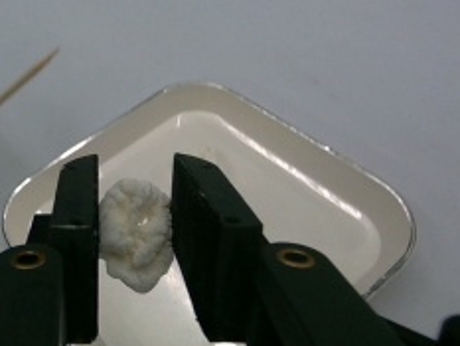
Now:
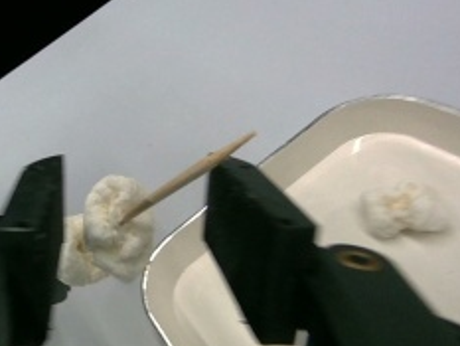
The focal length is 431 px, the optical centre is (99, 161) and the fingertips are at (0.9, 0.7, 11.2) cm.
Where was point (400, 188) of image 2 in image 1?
[205, 154]
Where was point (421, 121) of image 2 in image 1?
[224, 105]
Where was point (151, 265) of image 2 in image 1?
[12, 200]
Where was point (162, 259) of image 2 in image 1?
[22, 197]
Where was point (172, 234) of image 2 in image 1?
[32, 176]
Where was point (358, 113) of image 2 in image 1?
[184, 93]
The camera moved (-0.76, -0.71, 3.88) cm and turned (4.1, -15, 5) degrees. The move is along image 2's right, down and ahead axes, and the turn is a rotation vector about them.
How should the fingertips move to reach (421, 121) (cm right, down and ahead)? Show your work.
Same point in image 1: (224, 105)
Lens distortion: small
Corrected for the turn = (224, 105) rotated by (-4.1, 15, -5) degrees = (353, 114)
Parallax in x = 353 - 421 = -68 px
Pixels from centre = 353 - 99 = 254 px
Depth = (focal length × move right - pixels from centre × move ahead) / parallax = (431 × (-0.76) - 254 × 3.88) / (-68) = (-327.56 - 985.52) / (-68) = -1313.08 / (-68) = 19.3 cm
Right of the camera ≈ 14.6 cm
Down from the camera ≈ -1.8 cm
Offset = (right, down, depth) - fingertips = (14.6, -1.8, 19.3) - (0.9, 0.7, 11.2) = (13.7, -2.5, 8.1) cm
Between the fingers? no
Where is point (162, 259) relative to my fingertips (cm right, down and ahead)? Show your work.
Same point in image 1: (22, 197)
Lens distortion: small
Corrected for the turn = (22, 197) rotated by (-4.1, 15, -5) degrees = (140, 230)
Parallax in y = 230 - 259 = -29 px
Pixels from centre = 230 - 161 = 69 px
Depth = (focal length × move down - pixels from centre × move ahead) / parallax = (431 × (-0.71) - 69 × 3.88) / (-29) = (-306.01 - 267.72) / (-29) = -573.73 / (-29) = 19.8 cm
Right of the camera = (x - centre x) × depth / focal length = (162 - 99) × 19.8 / 431 = 2.9 cm
Down from the camera = (y - centre y) × depth / focal length = (259 - 161) × 19.8 / 431 = 4.5 cm
Offset = (right, down, depth) - fingertips = (2.9, 4.5, 19.8) - (0.9, 0.7, 11.2) = (2.0, 3.8, 8.6) cm
Between the fingers? no
